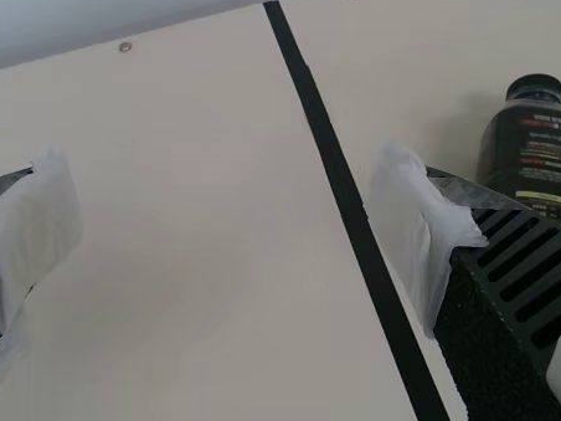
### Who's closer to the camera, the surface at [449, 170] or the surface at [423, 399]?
the surface at [423, 399]

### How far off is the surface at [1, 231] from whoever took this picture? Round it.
8 centimeters

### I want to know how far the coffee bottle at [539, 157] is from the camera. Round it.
31 centimeters

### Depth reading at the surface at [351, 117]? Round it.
44 centimeters

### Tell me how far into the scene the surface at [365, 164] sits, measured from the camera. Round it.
41 centimeters

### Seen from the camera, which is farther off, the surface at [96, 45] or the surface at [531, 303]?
the surface at [96, 45]

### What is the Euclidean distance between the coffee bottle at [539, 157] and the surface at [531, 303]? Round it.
27 centimeters

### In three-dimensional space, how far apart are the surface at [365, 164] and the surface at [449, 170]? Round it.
7 centimeters

